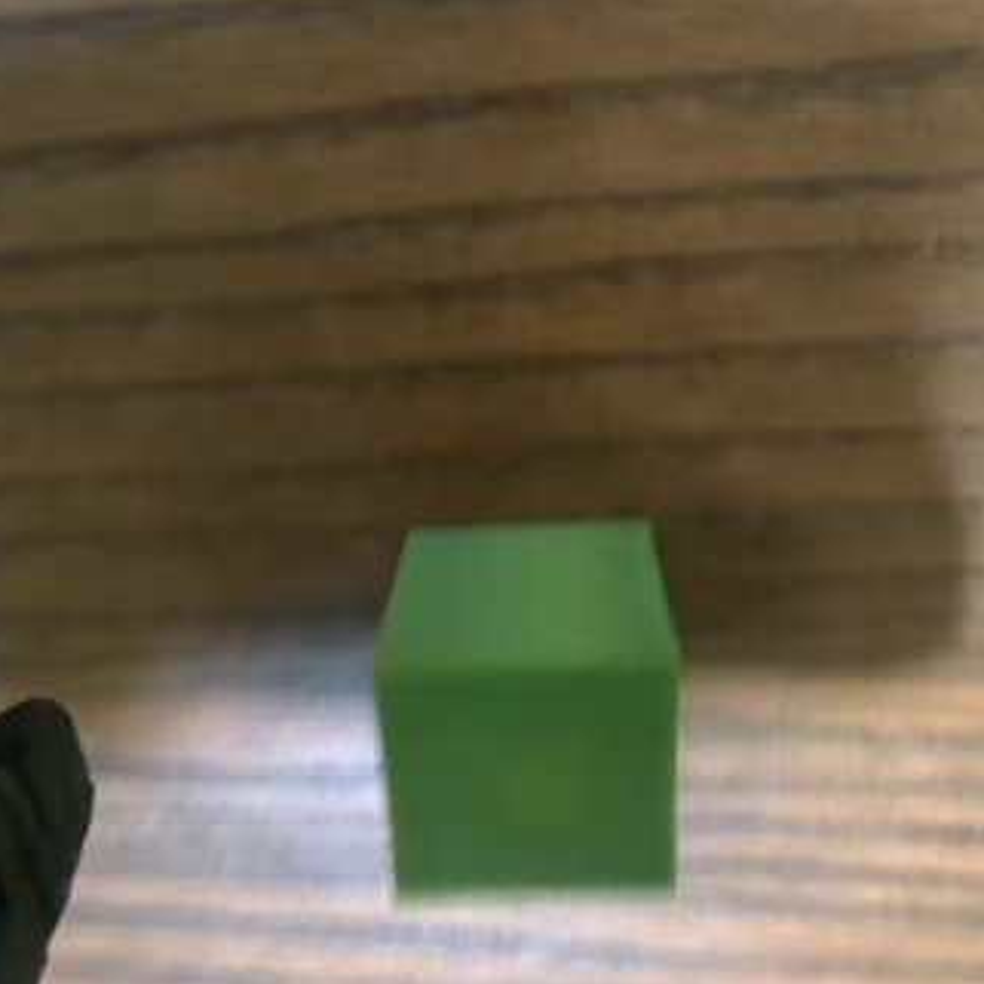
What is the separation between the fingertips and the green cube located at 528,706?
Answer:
0.016 metres
